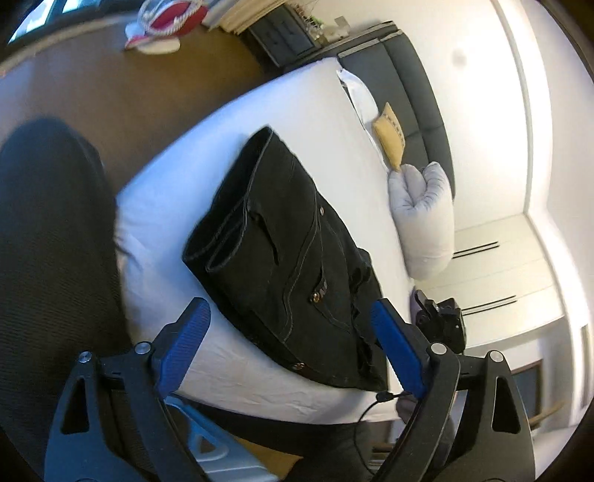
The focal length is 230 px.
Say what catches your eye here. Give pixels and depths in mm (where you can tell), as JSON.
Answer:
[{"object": "bed", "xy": [304, 111]}, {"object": "grey pillow", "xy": [423, 222], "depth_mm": 1232}, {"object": "yellow cushion", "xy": [390, 141], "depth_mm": 1366}, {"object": "pants", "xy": [286, 259]}]

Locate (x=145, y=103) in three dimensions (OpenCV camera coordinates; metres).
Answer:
(-0.595, -0.558, 0.675)

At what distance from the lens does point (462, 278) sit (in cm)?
260.5

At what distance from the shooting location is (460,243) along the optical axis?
2.694 meters

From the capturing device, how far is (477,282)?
244.2cm

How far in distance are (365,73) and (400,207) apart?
1140 millimetres

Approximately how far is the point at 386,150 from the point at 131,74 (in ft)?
5.123

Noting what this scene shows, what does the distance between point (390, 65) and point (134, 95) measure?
70.14 inches

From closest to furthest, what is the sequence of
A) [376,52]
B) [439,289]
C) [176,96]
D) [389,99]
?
[176,96] < [376,52] < [389,99] < [439,289]

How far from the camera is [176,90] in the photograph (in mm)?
807

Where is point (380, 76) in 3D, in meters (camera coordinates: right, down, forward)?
(0.721, -1.332, 1.415)

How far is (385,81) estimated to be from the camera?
144.6cm

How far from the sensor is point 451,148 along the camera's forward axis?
1.841 meters

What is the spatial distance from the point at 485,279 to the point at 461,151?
1858 mm

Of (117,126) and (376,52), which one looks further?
(376,52)

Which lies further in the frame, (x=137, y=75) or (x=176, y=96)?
(x=176, y=96)

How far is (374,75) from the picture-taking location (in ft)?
4.663

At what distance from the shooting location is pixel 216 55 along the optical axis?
1.043m
